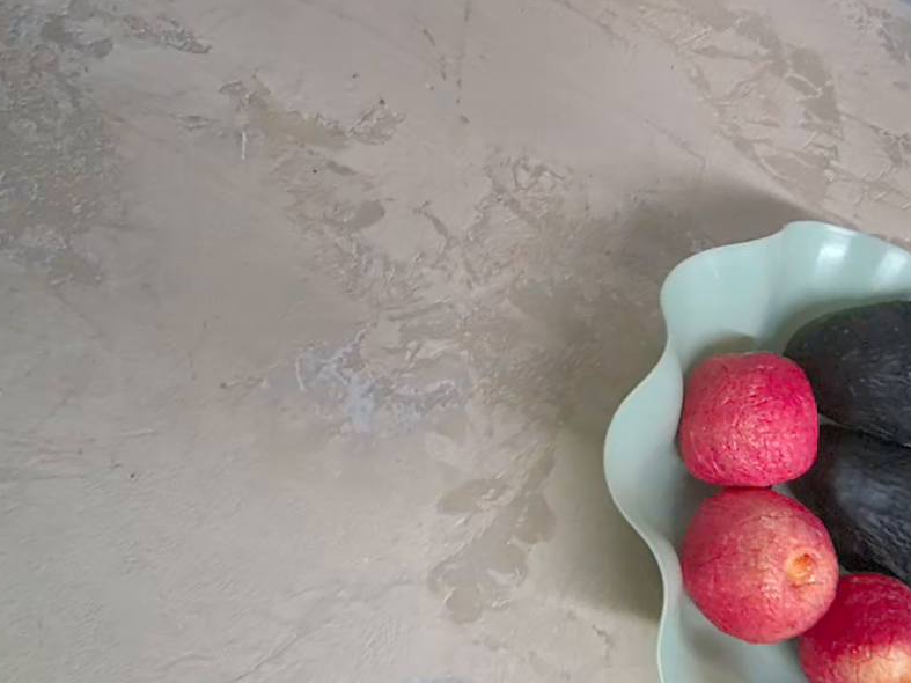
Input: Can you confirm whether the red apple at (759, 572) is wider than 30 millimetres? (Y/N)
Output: Y
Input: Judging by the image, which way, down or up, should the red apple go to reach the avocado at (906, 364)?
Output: Up
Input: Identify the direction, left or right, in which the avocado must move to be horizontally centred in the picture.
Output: Left
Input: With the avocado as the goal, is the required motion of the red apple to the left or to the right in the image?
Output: Right
